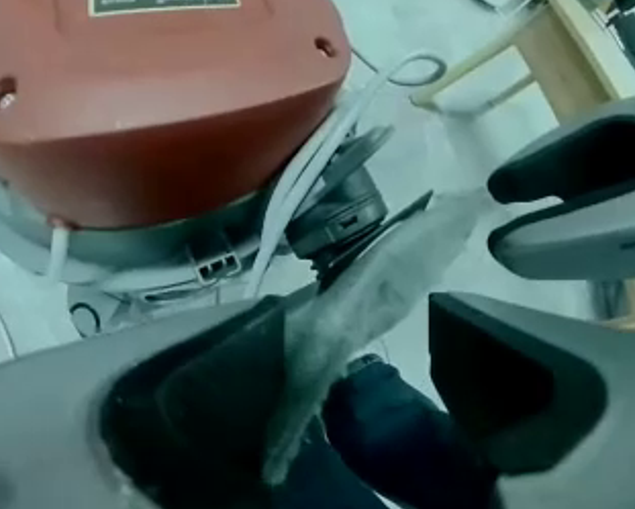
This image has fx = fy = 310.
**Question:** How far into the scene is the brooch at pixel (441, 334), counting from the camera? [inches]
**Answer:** not in view

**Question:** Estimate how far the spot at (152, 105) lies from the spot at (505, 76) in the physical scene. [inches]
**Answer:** 56

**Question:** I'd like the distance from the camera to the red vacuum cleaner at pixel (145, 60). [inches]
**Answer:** 3

